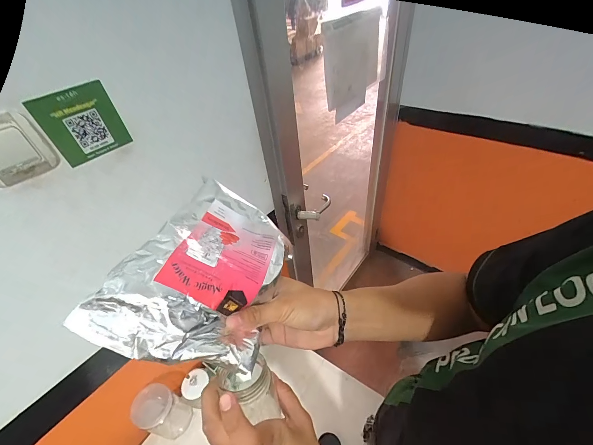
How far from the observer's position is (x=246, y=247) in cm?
35.8

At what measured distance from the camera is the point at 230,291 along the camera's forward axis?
0.989ft

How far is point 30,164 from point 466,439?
62.1cm

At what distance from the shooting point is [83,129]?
1.351 feet

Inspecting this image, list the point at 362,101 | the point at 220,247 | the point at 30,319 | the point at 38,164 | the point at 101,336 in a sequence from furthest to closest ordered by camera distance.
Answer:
the point at 362,101
the point at 30,319
the point at 38,164
the point at 220,247
the point at 101,336

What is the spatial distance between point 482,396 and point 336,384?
1.871ft

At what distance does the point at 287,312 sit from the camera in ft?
1.020

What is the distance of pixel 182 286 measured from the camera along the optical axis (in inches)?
10.93

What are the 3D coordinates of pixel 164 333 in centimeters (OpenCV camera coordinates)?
(-12.7, 10.7, 26.2)

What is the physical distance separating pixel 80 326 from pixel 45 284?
0.366 meters

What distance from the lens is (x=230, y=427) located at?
0.232 m

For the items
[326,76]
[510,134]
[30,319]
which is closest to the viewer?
[30,319]

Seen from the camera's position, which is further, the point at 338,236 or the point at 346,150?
the point at 346,150

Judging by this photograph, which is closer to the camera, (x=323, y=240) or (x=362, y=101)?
(x=362, y=101)

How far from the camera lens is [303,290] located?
34.0 cm

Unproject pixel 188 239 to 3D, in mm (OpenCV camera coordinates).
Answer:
(-128, 20, 321)

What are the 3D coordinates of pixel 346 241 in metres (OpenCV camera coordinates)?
(0.390, 0.147, 2.108)

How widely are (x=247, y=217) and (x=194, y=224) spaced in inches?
3.01

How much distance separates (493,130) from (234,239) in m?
1.408

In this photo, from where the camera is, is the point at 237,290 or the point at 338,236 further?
the point at 338,236

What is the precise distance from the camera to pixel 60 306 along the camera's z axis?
0.520 m

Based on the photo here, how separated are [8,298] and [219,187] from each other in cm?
42.8

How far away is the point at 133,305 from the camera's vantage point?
0.260 m
